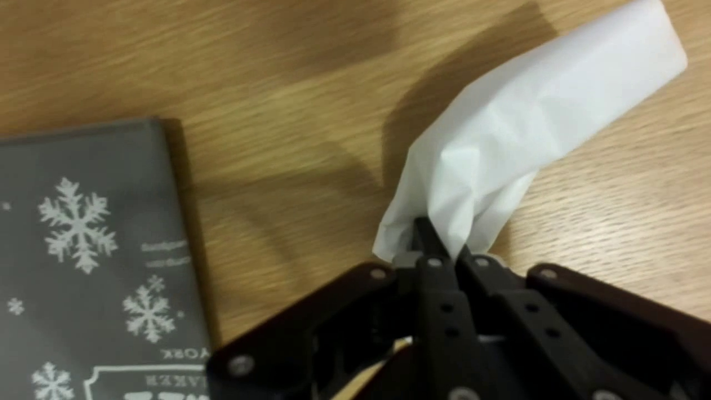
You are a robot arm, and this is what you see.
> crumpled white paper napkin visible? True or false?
true
